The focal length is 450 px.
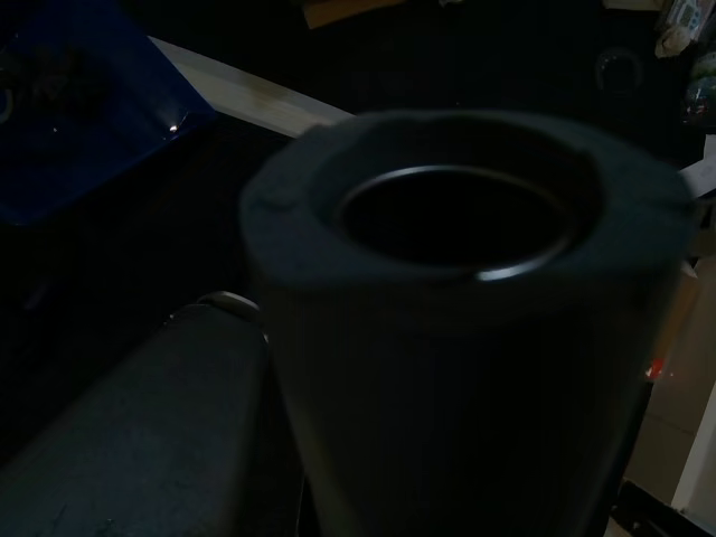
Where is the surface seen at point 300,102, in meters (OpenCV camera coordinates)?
(-0.072, -0.174, 0.472)

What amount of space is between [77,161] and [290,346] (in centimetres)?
50.0

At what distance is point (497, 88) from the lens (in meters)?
0.502

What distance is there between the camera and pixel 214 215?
1.544ft

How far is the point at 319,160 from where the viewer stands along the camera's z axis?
78mm

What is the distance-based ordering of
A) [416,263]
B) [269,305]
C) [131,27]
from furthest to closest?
1. [131,27]
2. [416,263]
3. [269,305]

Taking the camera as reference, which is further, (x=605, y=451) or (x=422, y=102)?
(x=422, y=102)

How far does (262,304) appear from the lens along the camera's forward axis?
0.065 meters

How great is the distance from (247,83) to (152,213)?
16.7 cm

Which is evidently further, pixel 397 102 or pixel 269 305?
pixel 397 102

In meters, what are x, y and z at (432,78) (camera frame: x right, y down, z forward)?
(0.070, -0.205, 0.489)

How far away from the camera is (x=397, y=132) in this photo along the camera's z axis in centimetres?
8.2

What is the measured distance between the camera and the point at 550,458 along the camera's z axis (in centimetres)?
6.9

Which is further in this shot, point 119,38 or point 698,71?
point 698,71

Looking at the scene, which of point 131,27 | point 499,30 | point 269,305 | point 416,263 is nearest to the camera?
point 269,305

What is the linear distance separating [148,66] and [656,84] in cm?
57.1

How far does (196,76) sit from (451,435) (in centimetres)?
49.0

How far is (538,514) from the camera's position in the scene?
76 millimetres

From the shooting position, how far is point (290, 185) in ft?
0.239

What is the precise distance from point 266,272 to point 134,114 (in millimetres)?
478

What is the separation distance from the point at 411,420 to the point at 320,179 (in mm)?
40

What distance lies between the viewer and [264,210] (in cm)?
6.9

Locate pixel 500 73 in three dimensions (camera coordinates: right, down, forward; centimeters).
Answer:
(14.7, -21.6, 50.1)
